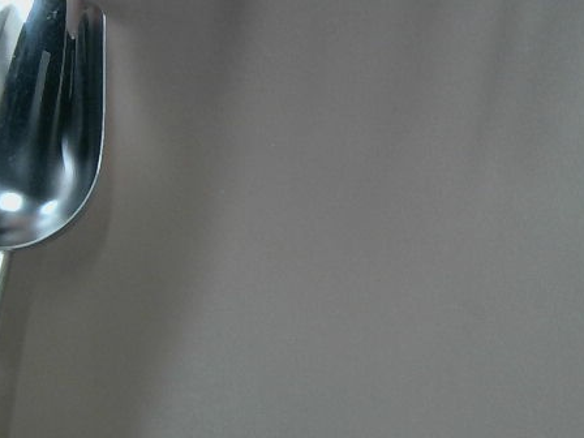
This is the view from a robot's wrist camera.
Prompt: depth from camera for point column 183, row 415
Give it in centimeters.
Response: 35.5

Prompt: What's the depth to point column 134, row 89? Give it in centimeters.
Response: 34.2

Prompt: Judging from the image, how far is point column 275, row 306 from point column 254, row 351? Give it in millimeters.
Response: 28

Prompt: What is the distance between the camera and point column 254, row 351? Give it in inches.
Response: 13.9

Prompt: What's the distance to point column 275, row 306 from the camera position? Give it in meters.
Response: 0.350

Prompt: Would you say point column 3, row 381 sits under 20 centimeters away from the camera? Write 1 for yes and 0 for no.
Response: 0

